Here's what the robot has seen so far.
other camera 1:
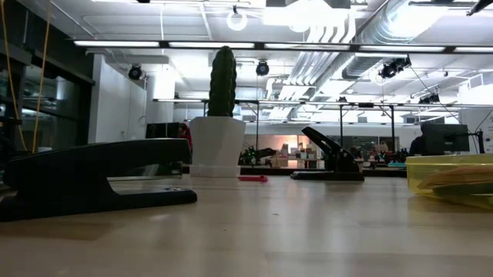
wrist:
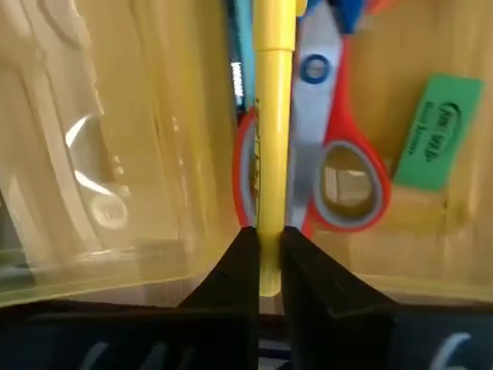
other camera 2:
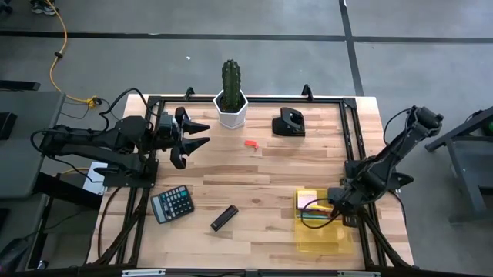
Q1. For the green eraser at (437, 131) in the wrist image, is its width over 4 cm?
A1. no

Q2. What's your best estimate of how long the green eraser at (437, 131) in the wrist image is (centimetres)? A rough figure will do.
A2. 5 cm

